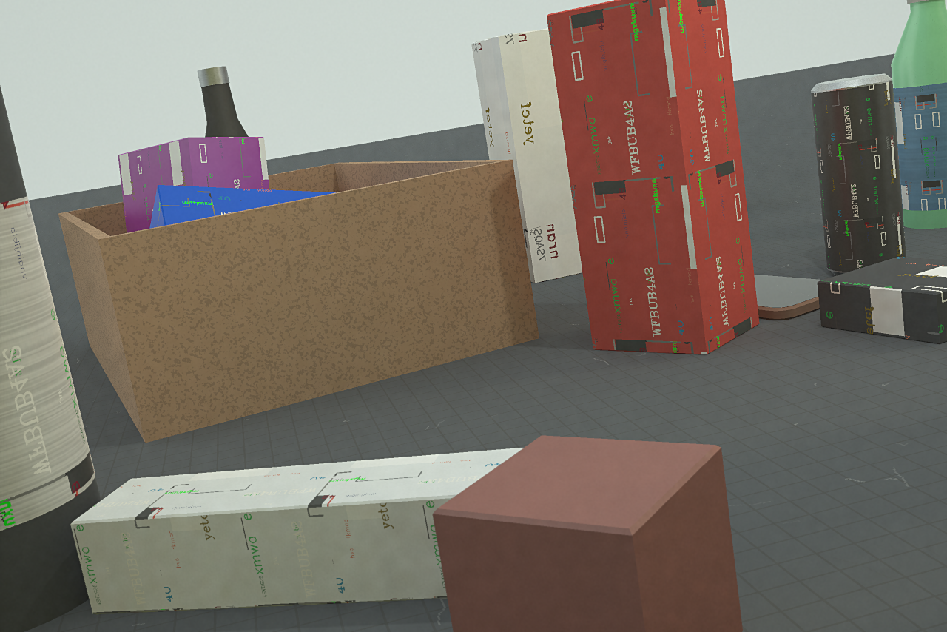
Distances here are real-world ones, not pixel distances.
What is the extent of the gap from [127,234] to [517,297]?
249mm

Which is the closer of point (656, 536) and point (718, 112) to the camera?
point (656, 536)

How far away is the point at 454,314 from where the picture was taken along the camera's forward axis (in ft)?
2.276

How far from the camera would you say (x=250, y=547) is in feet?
1.253

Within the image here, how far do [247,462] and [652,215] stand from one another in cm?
26.3

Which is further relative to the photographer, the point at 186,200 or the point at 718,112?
the point at 186,200

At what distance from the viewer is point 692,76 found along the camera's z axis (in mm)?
599

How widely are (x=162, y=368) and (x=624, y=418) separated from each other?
27.1cm

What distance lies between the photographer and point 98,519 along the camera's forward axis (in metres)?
0.394

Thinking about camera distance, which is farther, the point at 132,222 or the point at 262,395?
the point at 132,222

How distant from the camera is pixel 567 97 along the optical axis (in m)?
0.632

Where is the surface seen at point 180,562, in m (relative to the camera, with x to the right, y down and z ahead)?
(-0.106, 0.089, 0.390)

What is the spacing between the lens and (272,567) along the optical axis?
38.2cm

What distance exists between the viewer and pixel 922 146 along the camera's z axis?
86.4cm

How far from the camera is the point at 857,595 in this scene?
0.330 meters

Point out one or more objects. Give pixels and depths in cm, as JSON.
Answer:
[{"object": "can", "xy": [858, 172], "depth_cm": 72.6}]

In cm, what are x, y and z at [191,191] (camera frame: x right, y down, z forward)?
(-18.9, -8.3, 72.1)

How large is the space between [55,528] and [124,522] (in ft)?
0.116
